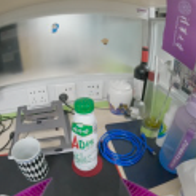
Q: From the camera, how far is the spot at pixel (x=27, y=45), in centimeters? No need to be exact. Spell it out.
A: forty-seven centimetres
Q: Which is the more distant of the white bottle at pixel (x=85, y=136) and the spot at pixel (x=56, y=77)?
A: the spot at pixel (x=56, y=77)
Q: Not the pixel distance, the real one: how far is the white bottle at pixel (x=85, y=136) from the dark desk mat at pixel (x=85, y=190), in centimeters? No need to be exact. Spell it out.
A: fourteen centimetres
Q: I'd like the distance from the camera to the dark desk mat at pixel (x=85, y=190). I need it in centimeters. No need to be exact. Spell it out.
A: twenty-eight centimetres
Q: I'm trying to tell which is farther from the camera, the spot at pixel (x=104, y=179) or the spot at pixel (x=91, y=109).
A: the spot at pixel (x=104, y=179)
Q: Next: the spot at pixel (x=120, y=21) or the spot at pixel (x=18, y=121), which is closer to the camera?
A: the spot at pixel (x=18, y=121)
